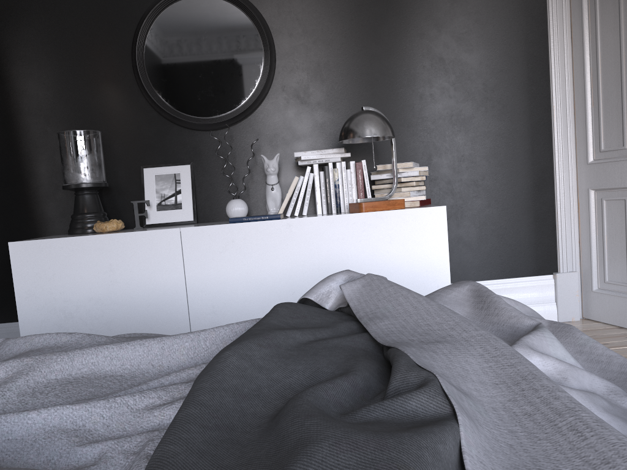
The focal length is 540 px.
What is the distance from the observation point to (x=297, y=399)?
0.67m

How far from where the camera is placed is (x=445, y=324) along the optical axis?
3.43 feet

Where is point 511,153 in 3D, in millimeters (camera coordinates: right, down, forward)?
(1337, -621, 3664)

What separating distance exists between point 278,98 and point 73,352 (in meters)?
2.81

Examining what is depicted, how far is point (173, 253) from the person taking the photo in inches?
117

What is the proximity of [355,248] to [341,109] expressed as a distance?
1.08 m

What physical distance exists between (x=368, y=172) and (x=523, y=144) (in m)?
1.06

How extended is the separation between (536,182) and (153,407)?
3.40m

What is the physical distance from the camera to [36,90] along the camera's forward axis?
3.50 meters

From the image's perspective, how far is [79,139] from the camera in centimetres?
325

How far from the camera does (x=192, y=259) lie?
298 cm

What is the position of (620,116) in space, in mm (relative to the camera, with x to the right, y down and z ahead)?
(1887, -795, 3336)

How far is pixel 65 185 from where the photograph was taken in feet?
10.8

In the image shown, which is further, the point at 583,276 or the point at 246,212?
the point at 583,276

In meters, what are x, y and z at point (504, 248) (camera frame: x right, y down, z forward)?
(1.31, 0.02, 3.72)

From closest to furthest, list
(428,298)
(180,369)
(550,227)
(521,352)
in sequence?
(521,352) < (180,369) < (428,298) < (550,227)

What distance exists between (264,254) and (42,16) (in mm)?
2152

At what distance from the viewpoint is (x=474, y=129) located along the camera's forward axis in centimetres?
364

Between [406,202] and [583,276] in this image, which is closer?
[406,202]

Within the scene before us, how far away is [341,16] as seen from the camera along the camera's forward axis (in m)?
3.54

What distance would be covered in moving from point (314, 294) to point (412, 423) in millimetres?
903

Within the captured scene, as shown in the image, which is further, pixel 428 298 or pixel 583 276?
pixel 583 276

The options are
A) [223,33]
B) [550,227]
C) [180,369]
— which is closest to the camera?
[180,369]
